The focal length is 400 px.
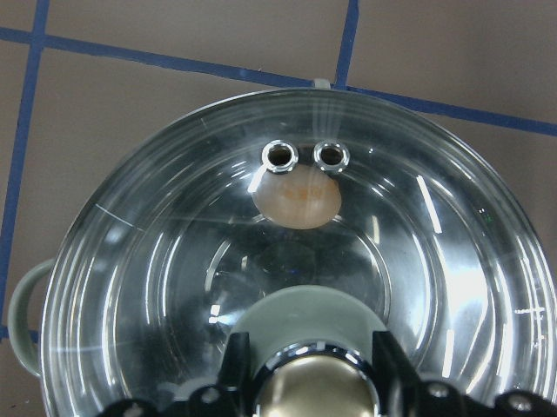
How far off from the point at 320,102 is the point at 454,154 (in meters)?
0.071

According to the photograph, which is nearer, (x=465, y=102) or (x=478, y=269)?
(x=478, y=269)

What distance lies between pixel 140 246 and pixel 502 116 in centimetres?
29.4

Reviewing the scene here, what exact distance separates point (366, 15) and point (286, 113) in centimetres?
17.1

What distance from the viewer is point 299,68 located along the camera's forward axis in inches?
12.63

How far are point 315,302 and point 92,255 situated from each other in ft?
0.367

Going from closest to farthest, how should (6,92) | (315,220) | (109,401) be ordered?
(109,401)
(315,220)
(6,92)

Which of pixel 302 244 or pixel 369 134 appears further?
pixel 302 244

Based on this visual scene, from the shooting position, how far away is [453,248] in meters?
0.220

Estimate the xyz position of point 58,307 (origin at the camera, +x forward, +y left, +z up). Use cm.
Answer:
(18.7, 10.5, -4.7)

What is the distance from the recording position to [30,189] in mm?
318

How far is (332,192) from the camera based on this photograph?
25.0 cm

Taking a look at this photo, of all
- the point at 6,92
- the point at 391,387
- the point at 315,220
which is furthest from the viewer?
the point at 6,92

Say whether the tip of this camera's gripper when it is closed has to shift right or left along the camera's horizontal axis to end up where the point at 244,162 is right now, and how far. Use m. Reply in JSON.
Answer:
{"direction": "left", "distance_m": 0.032}

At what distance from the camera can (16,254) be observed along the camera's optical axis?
320mm

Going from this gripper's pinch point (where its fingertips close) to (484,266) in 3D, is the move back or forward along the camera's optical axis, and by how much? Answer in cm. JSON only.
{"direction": "forward", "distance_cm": 4.7}

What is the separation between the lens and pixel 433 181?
0.684 feet

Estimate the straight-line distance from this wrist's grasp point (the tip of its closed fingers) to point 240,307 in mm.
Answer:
104

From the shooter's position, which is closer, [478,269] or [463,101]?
[478,269]

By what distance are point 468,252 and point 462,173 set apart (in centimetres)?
4.4

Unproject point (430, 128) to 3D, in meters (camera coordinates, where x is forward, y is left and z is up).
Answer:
(0.200, -0.073, 0.039)

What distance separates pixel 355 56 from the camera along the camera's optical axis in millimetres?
322

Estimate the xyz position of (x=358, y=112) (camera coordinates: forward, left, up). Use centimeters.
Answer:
(20.1, -3.7, 4.7)

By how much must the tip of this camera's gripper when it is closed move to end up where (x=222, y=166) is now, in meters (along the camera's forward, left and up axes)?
(0.054, 0.043, 0.081)

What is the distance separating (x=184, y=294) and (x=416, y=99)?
0.233 metres

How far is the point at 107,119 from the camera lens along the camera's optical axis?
1.042 feet

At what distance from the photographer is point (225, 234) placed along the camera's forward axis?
258 mm
